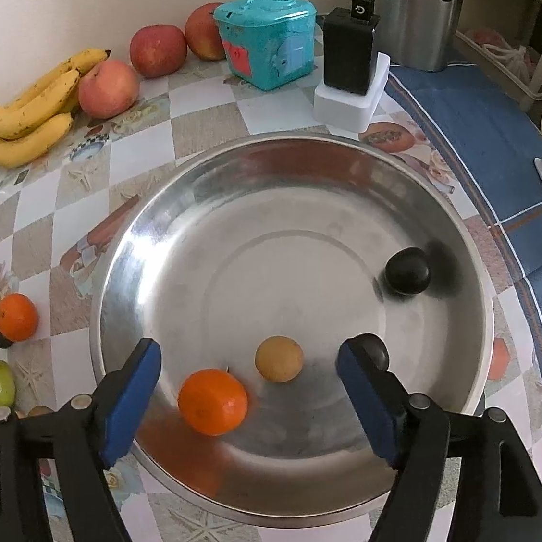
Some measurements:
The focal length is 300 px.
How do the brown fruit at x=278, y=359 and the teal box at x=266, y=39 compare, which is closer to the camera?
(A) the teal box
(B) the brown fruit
B
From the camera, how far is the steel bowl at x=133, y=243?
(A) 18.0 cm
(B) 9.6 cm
A
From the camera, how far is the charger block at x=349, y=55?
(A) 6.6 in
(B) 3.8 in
A
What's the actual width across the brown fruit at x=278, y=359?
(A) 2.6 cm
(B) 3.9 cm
A
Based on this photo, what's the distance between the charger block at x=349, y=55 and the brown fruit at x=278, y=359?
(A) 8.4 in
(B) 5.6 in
A
